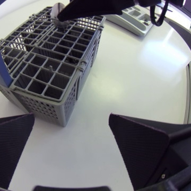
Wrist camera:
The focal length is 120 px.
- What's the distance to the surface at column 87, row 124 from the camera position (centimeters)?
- 22.7 centimeters
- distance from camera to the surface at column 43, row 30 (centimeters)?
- 16.2 centimeters
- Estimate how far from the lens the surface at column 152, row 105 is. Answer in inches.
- 10.8 inches
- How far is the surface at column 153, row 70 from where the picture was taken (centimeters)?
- 33.7 centimeters
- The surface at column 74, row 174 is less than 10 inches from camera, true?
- yes
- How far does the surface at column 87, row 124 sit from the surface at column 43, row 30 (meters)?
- 0.188 meters
